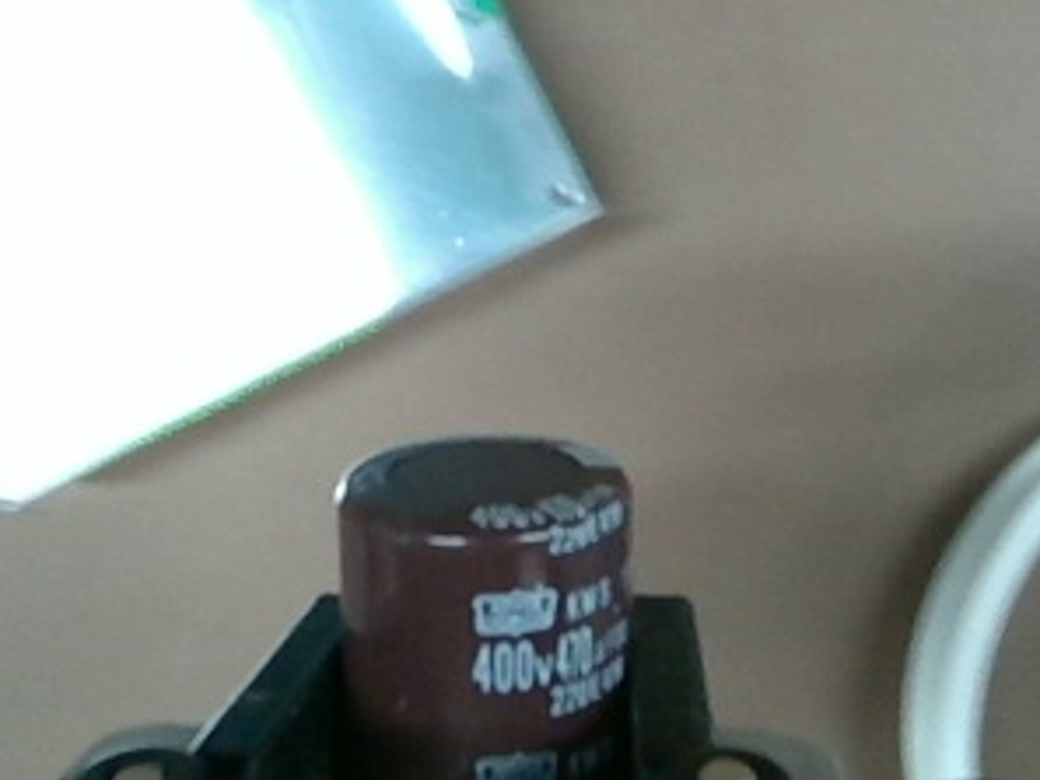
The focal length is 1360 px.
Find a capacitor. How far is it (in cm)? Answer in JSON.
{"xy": [481, 701], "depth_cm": 12.7}
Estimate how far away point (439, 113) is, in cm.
26.6
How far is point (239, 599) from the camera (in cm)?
29.8
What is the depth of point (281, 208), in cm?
26.4
